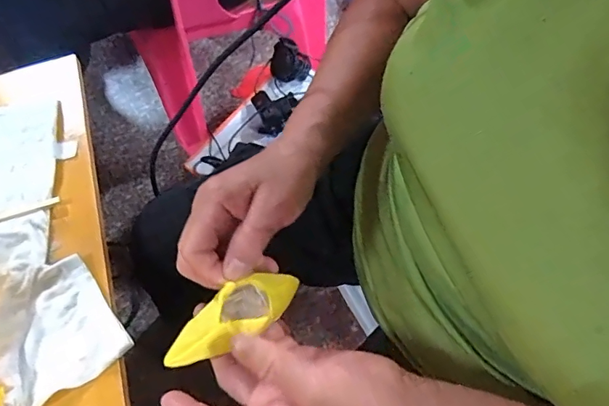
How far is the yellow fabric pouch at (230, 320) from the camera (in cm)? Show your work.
Edges: (163, 360), (299, 281)
True size ~ 10.3 cm
Size in the image = sqrt((299 - 163)**2 + (360 - 281)**2) = 157 px
Focal length ~ 460 px
Distance = focal length * true size / size in the image = 460 * 10.3 / 157 = 30.2 cm
